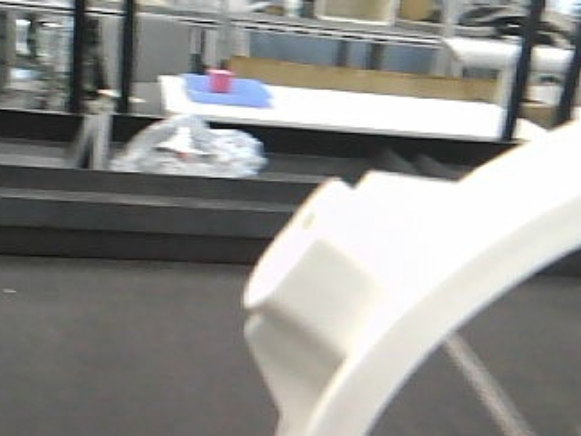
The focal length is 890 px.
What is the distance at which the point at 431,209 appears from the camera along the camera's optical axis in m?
0.099

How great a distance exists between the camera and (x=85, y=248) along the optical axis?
113.5 centimetres

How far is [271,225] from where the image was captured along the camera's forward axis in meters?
1.153

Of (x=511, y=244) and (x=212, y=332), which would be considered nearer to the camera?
(x=511, y=244)

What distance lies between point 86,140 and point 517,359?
102.7 centimetres

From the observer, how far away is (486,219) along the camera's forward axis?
3.69 inches

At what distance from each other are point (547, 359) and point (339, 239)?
95.5 centimetres

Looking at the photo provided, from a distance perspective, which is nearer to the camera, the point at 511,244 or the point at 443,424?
the point at 511,244

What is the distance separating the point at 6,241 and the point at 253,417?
0.467 m

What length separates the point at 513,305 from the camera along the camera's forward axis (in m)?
1.133

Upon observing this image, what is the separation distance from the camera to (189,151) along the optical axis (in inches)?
69.91

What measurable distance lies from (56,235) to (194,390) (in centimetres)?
37.5

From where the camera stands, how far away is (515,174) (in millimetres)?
101

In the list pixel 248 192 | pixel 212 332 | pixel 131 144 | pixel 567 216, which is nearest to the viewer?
pixel 567 216

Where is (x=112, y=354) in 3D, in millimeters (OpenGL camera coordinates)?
(-177, -136, -890)

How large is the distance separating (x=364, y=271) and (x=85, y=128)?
1783 mm

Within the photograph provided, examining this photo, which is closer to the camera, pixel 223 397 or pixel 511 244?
pixel 511 244

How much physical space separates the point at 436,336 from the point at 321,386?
0.53 inches

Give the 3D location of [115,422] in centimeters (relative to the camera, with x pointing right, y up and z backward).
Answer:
(-15.1, -17.7, -77.1)

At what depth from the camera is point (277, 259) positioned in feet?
0.319

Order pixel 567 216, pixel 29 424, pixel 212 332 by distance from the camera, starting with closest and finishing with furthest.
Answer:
1. pixel 567 216
2. pixel 29 424
3. pixel 212 332

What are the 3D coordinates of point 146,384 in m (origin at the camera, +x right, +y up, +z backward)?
(-0.136, -0.157, -0.838)

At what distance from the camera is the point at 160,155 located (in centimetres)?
175.7
